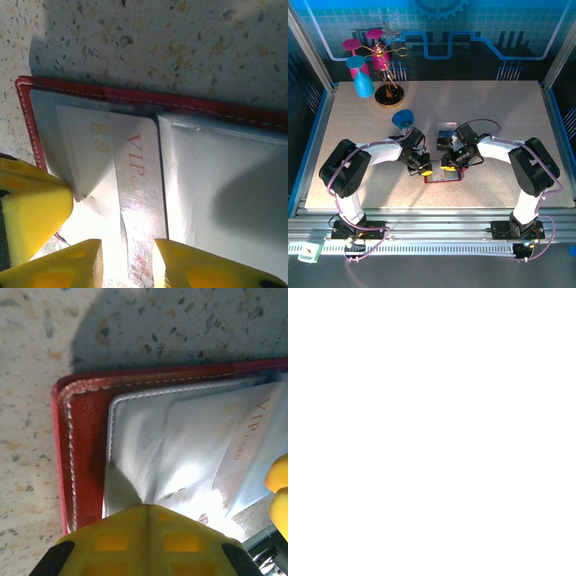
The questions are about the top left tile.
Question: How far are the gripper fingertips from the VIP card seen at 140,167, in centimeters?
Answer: 3.0

